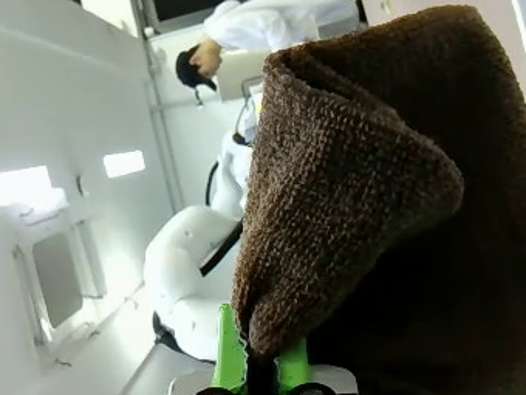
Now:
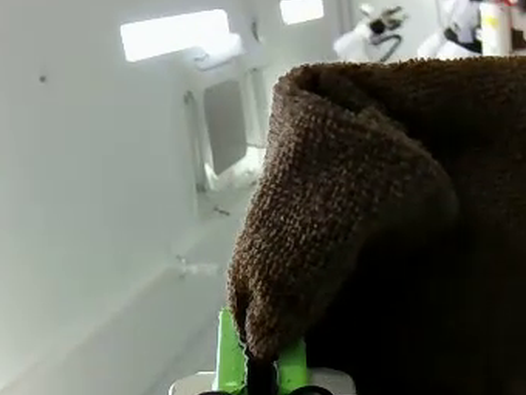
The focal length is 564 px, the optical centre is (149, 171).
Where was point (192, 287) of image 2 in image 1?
out of view
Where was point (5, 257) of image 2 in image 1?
out of view
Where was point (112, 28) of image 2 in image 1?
out of view
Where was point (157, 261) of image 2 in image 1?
out of view
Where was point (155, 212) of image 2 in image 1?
out of view
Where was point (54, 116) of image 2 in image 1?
out of view
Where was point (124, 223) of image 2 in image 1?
out of view
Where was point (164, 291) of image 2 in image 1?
out of view
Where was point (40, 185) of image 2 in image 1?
out of view
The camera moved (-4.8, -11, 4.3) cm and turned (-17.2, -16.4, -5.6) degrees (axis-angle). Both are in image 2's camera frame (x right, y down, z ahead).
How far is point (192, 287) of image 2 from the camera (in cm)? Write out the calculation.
In image 1: out of view, so can't triangulate
Depth ~ 288.5 cm
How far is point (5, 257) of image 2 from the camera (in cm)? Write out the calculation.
In image 1: out of view, so can't triangulate
Depth ~ 194.8 cm
